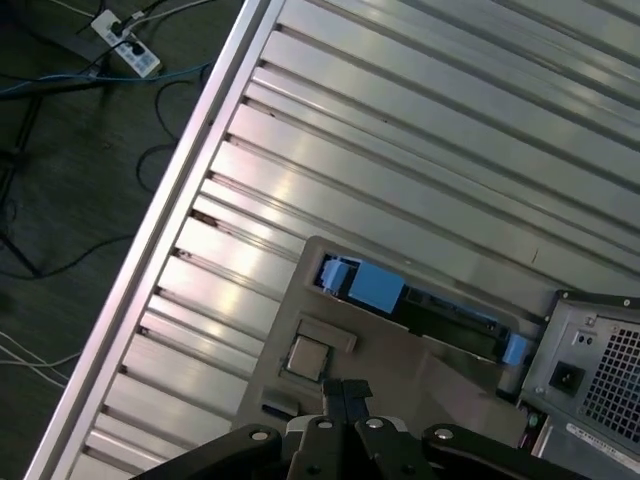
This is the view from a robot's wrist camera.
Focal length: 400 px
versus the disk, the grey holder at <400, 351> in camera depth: farther
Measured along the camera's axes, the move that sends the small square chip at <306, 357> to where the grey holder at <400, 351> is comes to 8.7 cm to the right, 0.2 cm up and 1.1 cm forward.
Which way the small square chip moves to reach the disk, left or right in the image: right.
